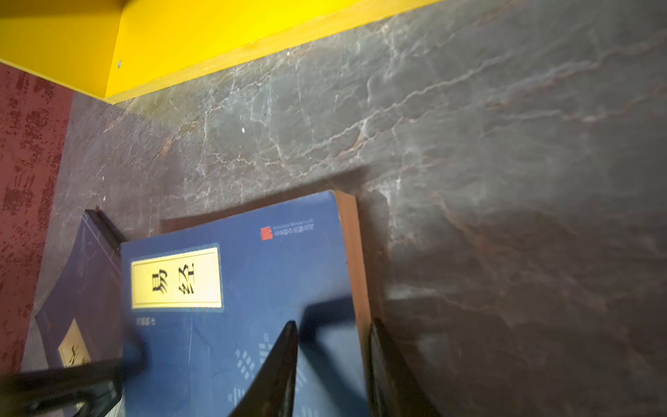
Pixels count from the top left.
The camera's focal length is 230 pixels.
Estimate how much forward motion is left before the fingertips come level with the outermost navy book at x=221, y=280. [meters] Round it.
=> About 0.03 m along the axis.
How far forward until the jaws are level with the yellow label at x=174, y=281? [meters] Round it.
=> About 0.05 m.
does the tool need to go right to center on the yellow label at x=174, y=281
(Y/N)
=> N
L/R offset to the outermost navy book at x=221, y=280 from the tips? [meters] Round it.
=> Best guess: 0.06 m to the left.
